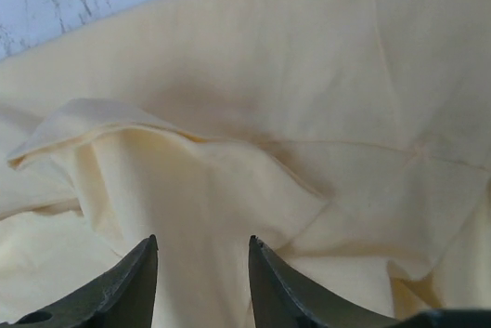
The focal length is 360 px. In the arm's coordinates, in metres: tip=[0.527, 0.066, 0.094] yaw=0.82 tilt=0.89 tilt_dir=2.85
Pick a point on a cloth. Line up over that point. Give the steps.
Cloth: pixel (315, 112)
Spot straight below the gripper: (264, 220)
Gap right in the picture ≈ 0.030 m
Gap up in the picture ≈ 0.061 m
Picture right, in the arm's axes = (cos(yaw), sin(yaw)) = (cos(0.82), sin(0.82)) = (0.682, 0.731)
Picture up, in the arm's axes = (-sin(yaw), cos(yaw)) = (-0.731, 0.682)
Move = gap right × picture right + gap up × picture up = 0.030 × (0.682, 0.731) + 0.061 × (-0.731, 0.682) = (-0.024, 0.064) m
New position = tip + move = (0.527, 0.066) + (-0.024, 0.064) = (0.503, 0.130) m
Distance to move = √((-0.024)² + 0.064²) = 0.068 m
Already lined up (within 0.02 m)? 0.068 ≥ 0.02, so no
